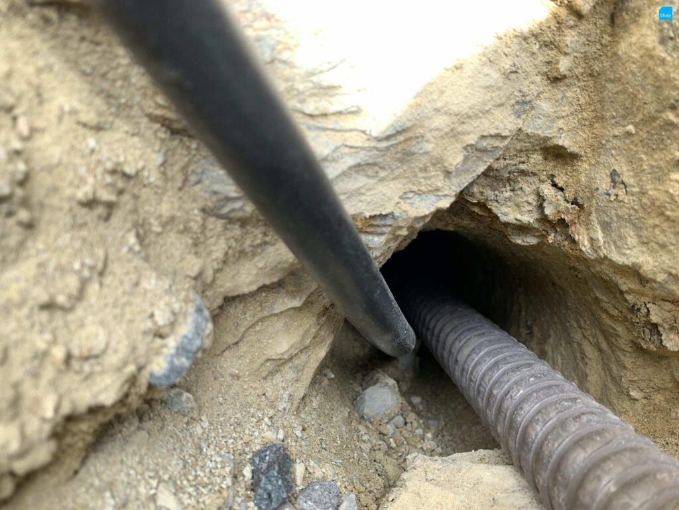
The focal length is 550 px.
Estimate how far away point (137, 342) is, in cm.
23.5
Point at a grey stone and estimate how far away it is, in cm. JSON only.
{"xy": [184, 347], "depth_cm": 24.7}
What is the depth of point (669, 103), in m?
0.289
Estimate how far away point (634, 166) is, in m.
0.306
